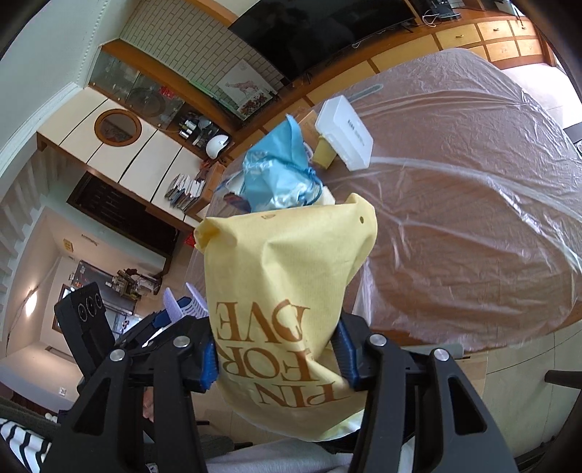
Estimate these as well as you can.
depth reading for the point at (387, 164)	0.22 m
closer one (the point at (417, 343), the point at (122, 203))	the point at (417, 343)
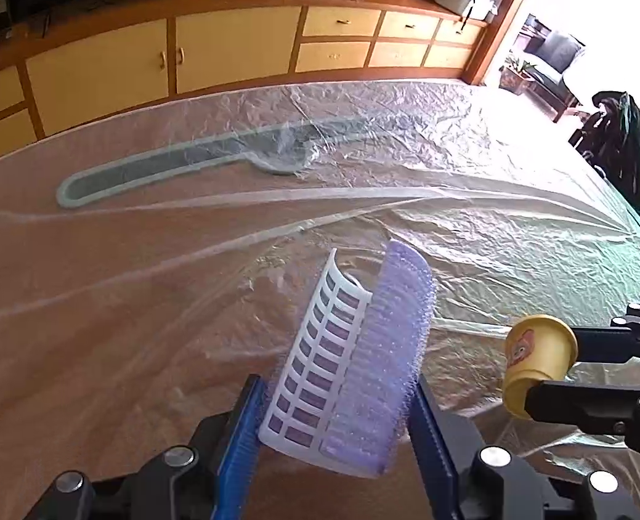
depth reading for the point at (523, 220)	0.25 m
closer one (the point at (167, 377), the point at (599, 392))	the point at (599, 392)
